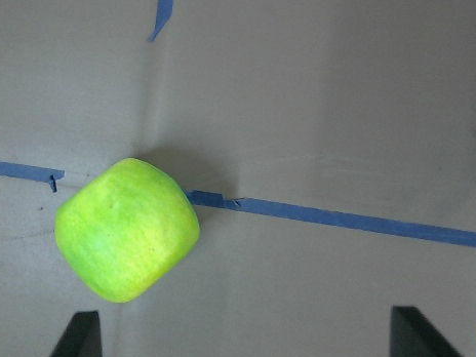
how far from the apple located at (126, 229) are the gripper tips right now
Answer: Approx. 11.5 cm.
